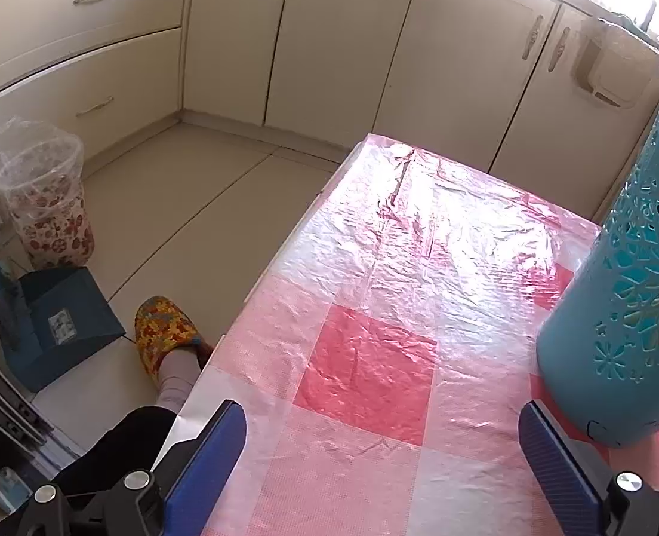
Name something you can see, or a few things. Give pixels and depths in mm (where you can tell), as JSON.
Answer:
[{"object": "cloth", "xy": [371, 370], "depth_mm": 152}, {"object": "floral bin", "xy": [49, 196]}, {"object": "blue dustpan", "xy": [61, 328]}]

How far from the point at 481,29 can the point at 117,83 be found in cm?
102.9

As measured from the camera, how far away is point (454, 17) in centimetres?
75.8

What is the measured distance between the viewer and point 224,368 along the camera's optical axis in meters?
0.14

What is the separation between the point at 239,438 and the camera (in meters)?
0.11

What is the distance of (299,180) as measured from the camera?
108.7 centimetres

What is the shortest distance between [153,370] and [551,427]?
550 millimetres

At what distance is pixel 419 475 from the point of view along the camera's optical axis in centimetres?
11.9

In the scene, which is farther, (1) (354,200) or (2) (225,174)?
(2) (225,174)

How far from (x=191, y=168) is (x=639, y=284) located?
3.758 ft

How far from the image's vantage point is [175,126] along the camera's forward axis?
125.4 centimetres

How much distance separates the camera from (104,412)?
50.0cm

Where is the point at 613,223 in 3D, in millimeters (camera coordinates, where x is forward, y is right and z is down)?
(126, 124, -23)

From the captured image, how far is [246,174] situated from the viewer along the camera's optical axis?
107.1 centimetres

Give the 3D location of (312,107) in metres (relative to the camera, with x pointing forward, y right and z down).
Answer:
(1.075, -0.065, -0.502)

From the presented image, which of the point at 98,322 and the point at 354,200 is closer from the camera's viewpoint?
the point at 354,200

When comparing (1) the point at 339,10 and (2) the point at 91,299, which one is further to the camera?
(1) the point at 339,10

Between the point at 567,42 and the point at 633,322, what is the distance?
953 millimetres
